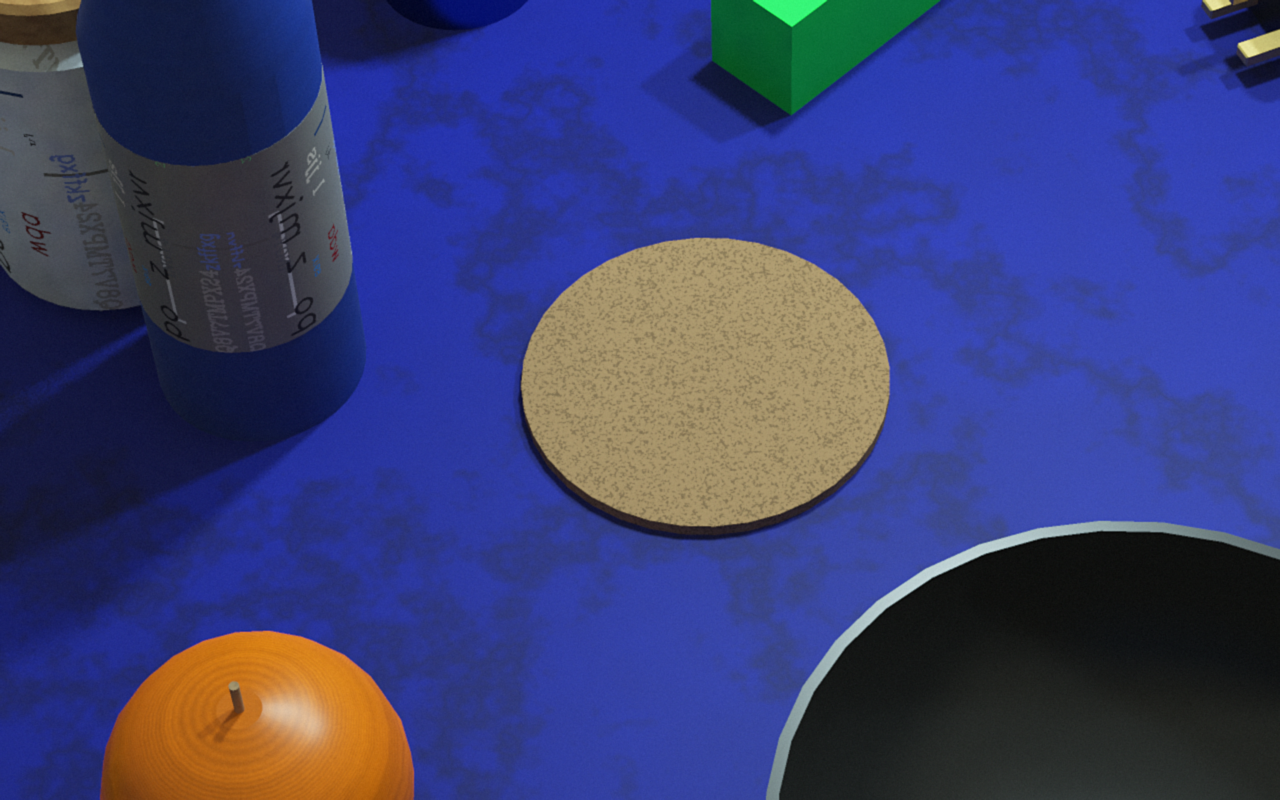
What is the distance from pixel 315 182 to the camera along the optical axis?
0.829 m

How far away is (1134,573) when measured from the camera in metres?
0.800

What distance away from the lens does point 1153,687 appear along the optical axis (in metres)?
0.809

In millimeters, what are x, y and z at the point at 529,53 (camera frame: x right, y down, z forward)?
(-34, -108, 982)

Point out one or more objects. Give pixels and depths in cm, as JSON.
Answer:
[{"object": "coaster", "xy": [705, 386], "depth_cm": 89.3}]

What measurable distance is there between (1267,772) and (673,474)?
0.182m

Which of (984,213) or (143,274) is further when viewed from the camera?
(984,213)

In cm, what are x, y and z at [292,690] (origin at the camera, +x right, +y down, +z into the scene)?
(-8.3, 7.0, 75.7)

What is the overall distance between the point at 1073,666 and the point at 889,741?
0.177 feet

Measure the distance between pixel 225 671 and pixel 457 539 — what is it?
12.1 centimetres

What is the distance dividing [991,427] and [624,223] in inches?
5.11

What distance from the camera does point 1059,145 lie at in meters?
0.951

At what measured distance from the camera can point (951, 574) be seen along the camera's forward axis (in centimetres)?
78.8

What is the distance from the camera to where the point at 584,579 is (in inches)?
33.80

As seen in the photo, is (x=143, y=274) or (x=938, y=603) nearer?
(x=938, y=603)

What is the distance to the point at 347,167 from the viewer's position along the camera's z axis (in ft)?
3.133

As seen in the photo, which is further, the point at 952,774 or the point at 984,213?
the point at 984,213

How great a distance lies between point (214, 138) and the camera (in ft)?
2.604
